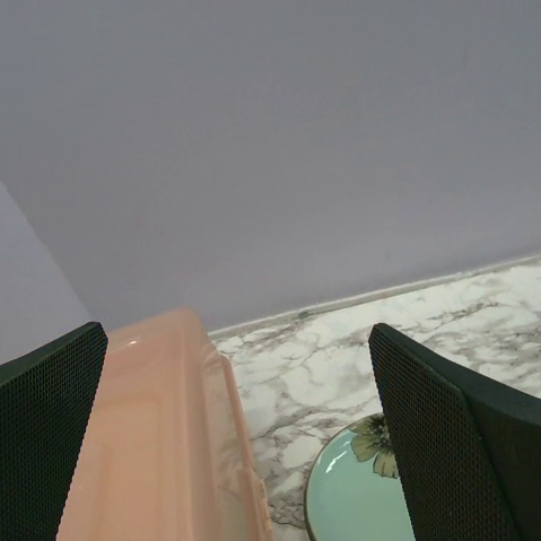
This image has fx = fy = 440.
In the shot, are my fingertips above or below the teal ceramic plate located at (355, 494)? above
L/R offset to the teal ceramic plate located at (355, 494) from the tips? 11.2 centimeters to the right
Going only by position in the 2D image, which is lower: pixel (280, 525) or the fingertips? pixel (280, 525)
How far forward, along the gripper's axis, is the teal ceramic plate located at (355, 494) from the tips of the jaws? ~4.1 centimeters
